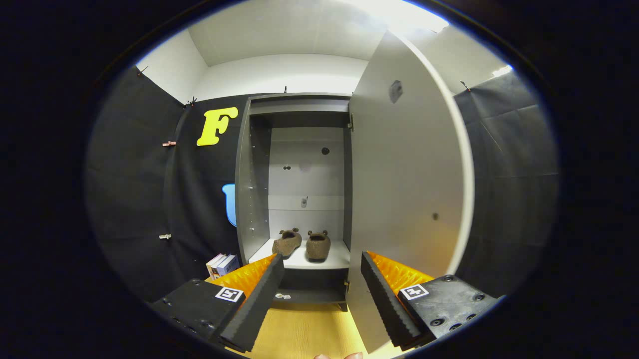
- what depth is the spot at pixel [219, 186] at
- 0.784 metres
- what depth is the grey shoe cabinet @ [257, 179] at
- 0.579 metres
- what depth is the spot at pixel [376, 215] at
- 0.299 metres
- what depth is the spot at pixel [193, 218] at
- 0.731 metres
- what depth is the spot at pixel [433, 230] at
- 0.138 metres
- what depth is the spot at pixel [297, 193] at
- 0.734 metres
